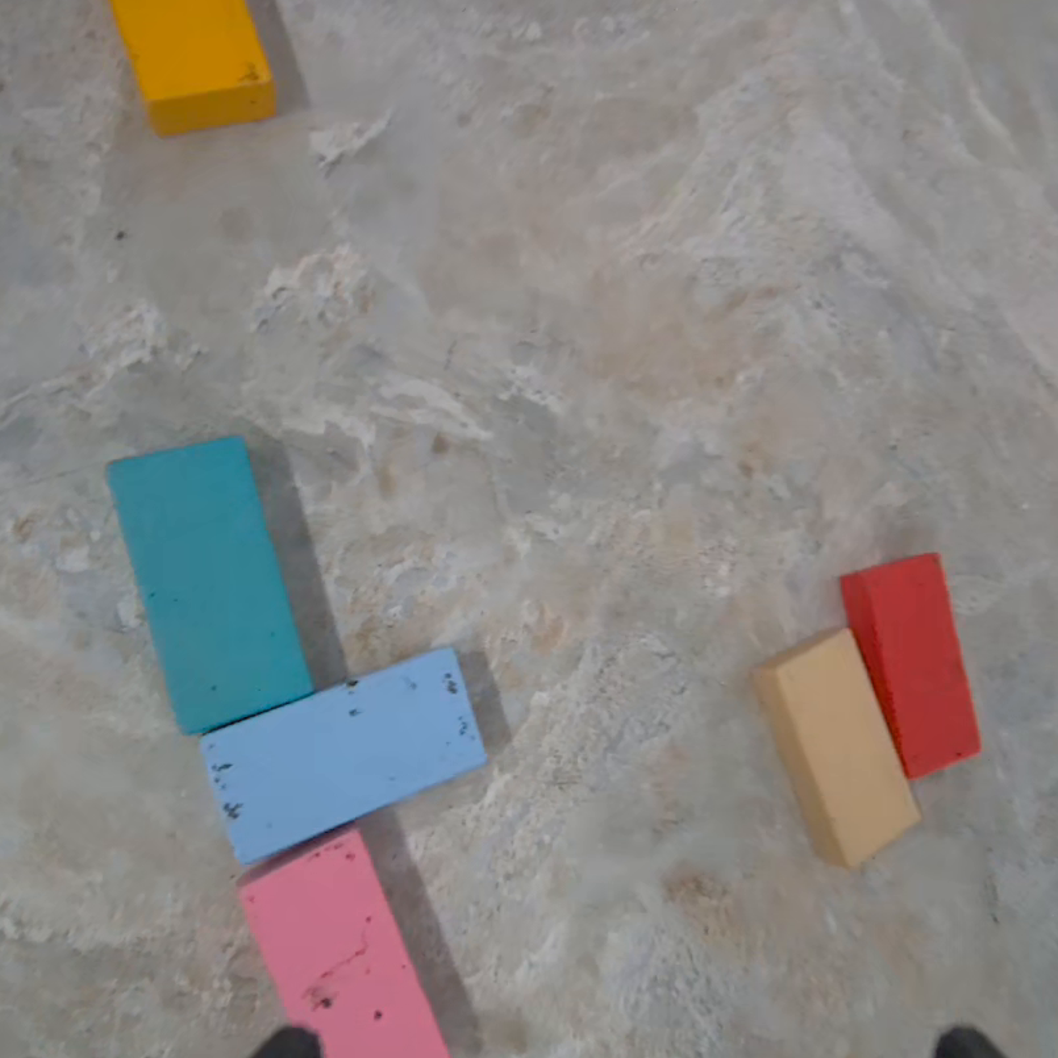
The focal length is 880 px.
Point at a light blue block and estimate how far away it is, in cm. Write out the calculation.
Location: (380, 736)
Opposite edges: (322, 691), (366, 813)
Span in the image = √((366 - 322)² + (813 - 691)²) = 130 px
Physical span ≈ 2.9 cm
Distance from the camera = focal length · physical span / span in the image = 880 · 2.9 / 130 = 19.6 cm
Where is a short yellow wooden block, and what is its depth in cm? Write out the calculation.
Location: (819, 698)
Opposite edges: (799, 648), (875, 851)
Span in the image = √((875 - 799)² + (851 - 648)²) = 217 px
Physical span ≈ 6.1 cm
Distance from the camera = focal length · physical span / span in the image = 880 · 6.1 / 217 = 24.7 cm
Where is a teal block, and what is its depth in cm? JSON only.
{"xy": [187, 505], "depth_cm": 19.9}
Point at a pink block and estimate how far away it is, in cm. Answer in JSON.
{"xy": [319, 912], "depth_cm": 20.2}
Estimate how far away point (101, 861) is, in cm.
20.0
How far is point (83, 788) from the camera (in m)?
0.199
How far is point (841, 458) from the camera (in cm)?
28.3
